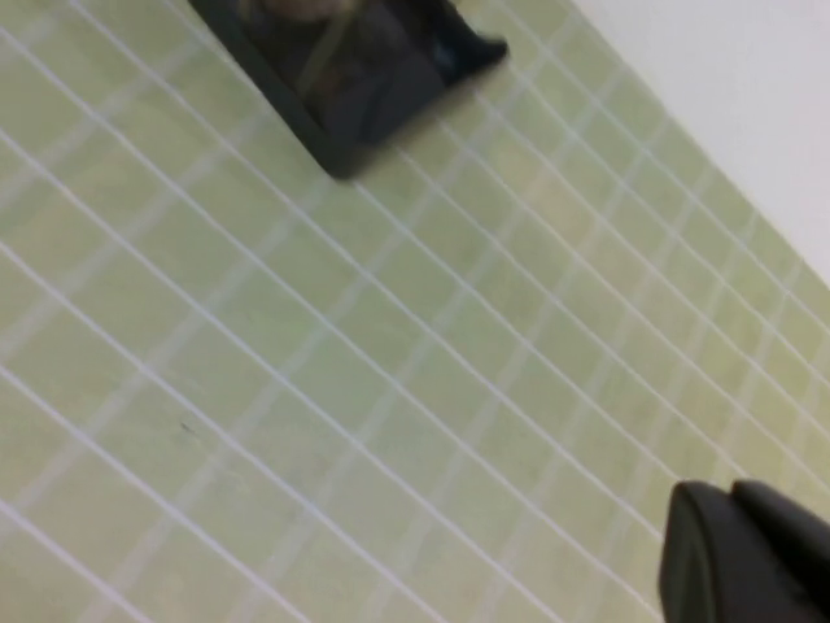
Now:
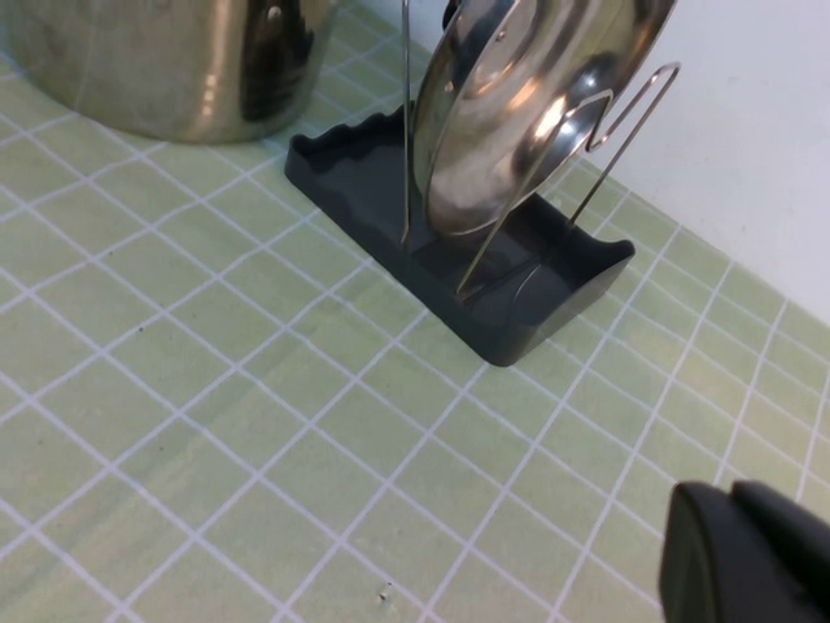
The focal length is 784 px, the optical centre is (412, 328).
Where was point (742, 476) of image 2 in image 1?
[567, 310]
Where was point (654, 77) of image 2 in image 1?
out of view
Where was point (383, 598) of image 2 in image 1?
[186, 429]
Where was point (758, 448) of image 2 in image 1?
[590, 282]
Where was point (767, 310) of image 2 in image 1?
[643, 129]
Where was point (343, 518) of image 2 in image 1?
[148, 346]
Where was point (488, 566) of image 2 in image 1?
[296, 397]
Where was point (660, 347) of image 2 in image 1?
[522, 167]
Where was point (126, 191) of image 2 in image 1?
out of view
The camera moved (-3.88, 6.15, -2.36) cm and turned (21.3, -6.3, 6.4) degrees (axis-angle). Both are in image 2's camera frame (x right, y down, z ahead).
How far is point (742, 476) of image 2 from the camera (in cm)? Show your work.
Match in image 1: (567, 310)
Lens distortion: small
Without the rotation = (567, 310) rotated by (-21.3, 6.3, -6.4) degrees = (686, 592)
Parallax in y = 592 − 476 = 116 px
Pixels from centre = 592 − 328 = 264 px
Depth = (focal length × move down − pixels from centre × move ahead) ÷ parallax = (784 × 6.15 − 264 × (-2.36)) ÷ 116 = (4821.6 − (-623.04)) ÷ 116 = 5444.64 ÷ 116 = 46.9 cm
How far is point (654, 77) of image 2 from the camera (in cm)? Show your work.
Match in image 1: out of view, so can't triangulate
Depth by eye ≈ 55.5 cm
